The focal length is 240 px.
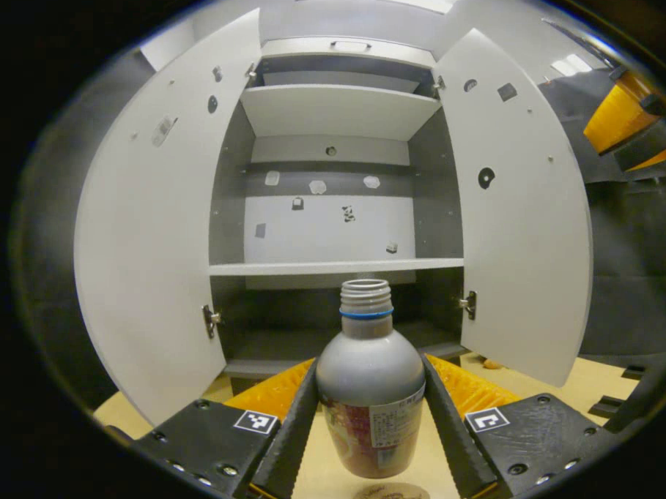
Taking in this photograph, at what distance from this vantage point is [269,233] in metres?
0.619

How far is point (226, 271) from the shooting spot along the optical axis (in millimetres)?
334

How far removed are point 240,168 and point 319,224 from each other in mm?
274

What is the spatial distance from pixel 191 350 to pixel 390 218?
599 millimetres

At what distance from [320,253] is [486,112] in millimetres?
540

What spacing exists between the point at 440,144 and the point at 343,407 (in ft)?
1.886

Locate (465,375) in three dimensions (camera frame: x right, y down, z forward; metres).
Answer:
(0.068, 0.079, 0.094)

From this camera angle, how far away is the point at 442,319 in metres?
0.463

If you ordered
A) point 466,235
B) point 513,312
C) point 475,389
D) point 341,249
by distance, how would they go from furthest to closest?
point 341,249 → point 466,235 → point 513,312 → point 475,389

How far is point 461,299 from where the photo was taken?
1.249 feet

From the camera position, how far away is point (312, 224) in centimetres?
63.1

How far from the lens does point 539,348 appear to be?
18.7cm

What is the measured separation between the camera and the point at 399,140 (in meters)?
0.661

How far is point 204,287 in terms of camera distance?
319mm

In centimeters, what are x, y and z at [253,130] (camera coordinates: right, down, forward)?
(-24.7, -38.9, 57.8)

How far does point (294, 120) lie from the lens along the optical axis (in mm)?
545

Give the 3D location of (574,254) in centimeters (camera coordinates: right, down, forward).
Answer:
(25.9, 0.4, 15.2)

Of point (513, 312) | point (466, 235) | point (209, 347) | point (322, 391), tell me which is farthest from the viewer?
point (466, 235)

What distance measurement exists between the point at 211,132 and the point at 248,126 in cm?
29.4

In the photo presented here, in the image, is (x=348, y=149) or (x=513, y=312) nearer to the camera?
(x=513, y=312)

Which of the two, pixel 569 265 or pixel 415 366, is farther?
pixel 569 265

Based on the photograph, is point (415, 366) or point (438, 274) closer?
point (415, 366)

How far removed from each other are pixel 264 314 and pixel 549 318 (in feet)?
1.989
